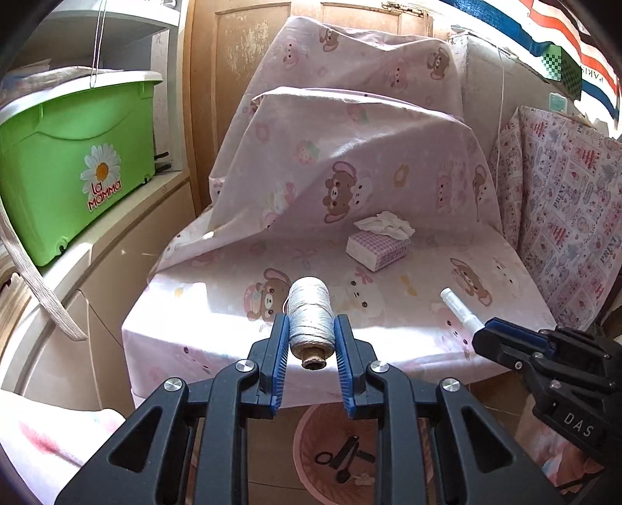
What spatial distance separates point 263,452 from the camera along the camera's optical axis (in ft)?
1.349

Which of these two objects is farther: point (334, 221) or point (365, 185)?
point (334, 221)

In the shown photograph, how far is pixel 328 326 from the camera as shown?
111mm

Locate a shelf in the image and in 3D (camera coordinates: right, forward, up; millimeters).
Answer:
(128,218), at (-343, 354, 79)

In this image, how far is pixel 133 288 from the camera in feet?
1.254

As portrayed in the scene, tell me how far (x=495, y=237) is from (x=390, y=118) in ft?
1.029

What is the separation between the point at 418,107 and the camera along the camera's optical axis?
0.811 feet

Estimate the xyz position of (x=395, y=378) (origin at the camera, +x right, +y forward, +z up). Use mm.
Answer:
(29, 71, -41)

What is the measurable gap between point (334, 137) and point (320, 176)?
0.154 ft

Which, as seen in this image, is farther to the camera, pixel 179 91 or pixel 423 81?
pixel 179 91

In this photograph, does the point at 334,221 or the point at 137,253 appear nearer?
the point at 334,221

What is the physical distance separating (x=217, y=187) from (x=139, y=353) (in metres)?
0.254

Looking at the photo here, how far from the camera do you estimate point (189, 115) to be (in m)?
0.573

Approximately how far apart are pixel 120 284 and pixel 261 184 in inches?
13.24

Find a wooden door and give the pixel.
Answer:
[233,51]

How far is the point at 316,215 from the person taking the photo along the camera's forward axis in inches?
11.96

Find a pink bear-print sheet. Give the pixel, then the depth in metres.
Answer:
(350, 163), 0.240 metres

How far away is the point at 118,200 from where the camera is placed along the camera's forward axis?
36.6 centimetres

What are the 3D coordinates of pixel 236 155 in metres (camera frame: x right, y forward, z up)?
(-0.087, 0.257, 0.124)

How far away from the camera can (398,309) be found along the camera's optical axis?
237 mm

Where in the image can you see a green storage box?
(74, 163)
